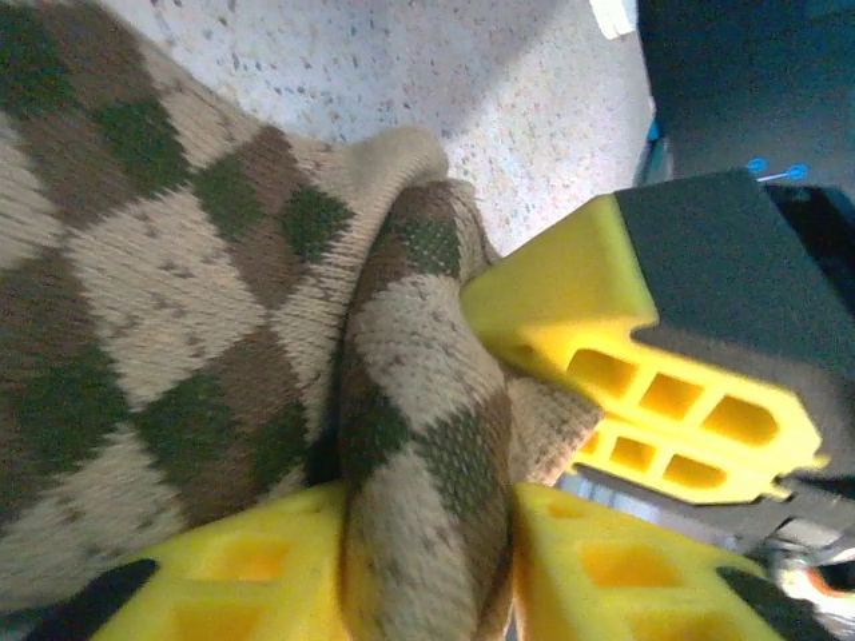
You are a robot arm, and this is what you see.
The sideways and vertical offset from the gripper's axis to the fabric at (215, 337) is 3.7cm to the left and 3.1cm up.
The along-axis distance from the fingertips to the fabric at (215, 337) works out to 0.8cm.
